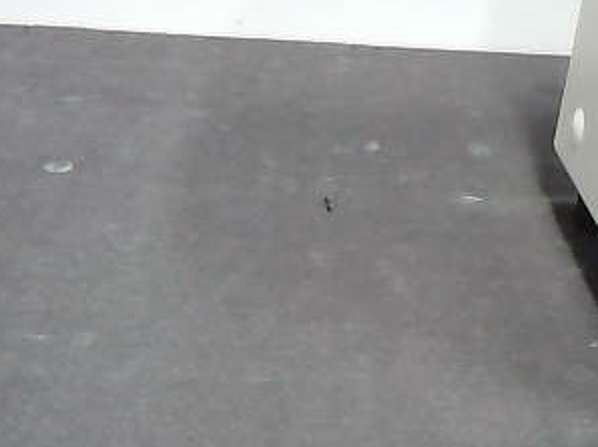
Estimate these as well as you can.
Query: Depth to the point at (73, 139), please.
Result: Estimated at 53.9 cm.
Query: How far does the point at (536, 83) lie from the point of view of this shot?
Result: 66.4 cm from the camera.
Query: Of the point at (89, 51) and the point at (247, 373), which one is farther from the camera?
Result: I think the point at (89, 51).
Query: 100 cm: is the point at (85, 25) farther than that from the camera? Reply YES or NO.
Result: NO
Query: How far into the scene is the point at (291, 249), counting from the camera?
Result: Around 43.5 cm.
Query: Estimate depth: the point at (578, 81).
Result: The camera is 43.8 cm from the point at (578, 81).
